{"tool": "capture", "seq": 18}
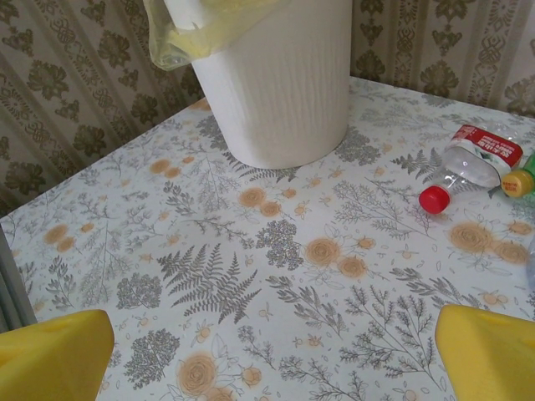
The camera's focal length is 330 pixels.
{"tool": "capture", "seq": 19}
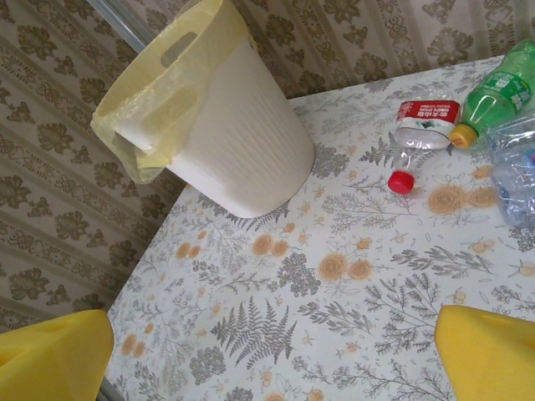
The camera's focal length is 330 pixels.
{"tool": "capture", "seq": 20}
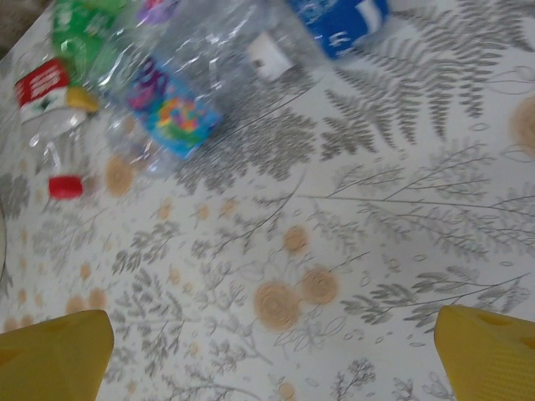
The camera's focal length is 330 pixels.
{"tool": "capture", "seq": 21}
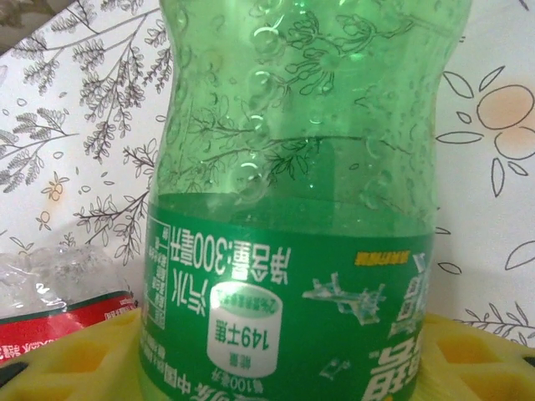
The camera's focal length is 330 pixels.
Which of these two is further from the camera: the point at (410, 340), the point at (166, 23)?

The point at (166, 23).

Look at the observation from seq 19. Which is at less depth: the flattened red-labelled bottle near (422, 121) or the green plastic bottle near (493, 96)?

The green plastic bottle.

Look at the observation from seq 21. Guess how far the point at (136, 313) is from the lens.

8.6 cm.

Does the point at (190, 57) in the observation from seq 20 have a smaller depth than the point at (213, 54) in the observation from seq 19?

Yes.

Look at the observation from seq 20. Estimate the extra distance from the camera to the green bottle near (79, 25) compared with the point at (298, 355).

5.7 cm.

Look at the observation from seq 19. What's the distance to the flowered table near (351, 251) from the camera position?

45.4 cm.

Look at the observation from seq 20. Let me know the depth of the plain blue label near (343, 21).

19.3 cm.

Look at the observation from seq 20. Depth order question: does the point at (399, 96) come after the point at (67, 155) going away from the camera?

No.

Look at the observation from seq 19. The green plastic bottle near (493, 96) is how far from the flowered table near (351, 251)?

26.2 cm.

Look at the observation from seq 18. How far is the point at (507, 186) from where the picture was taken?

38.2 cm.

